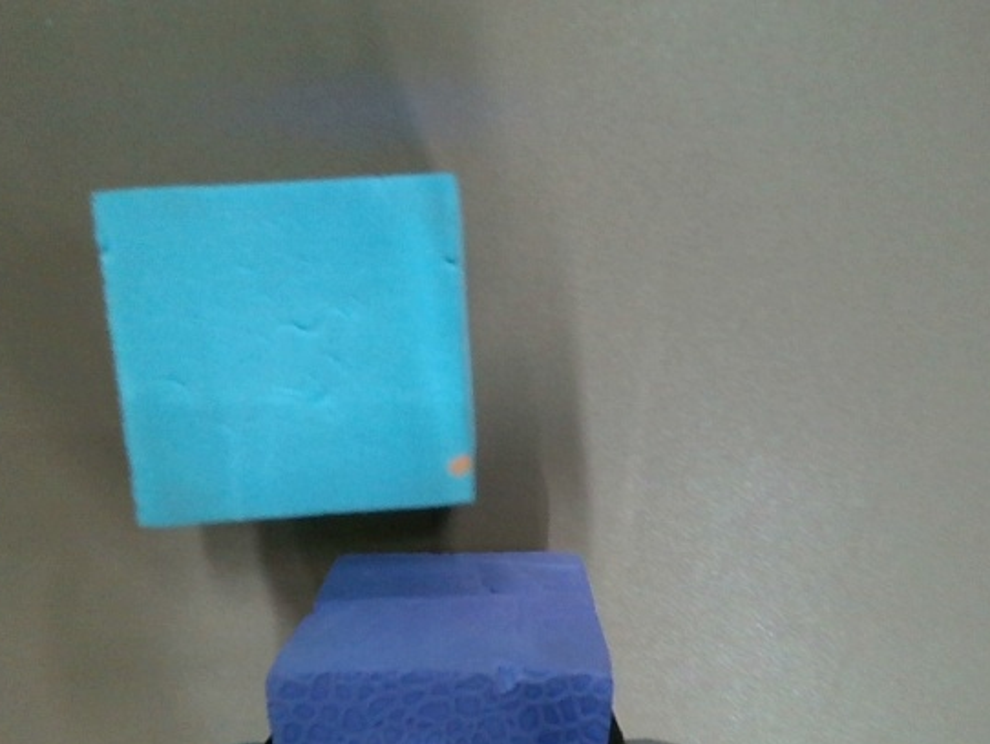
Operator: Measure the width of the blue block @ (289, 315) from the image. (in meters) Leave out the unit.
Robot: 0.06
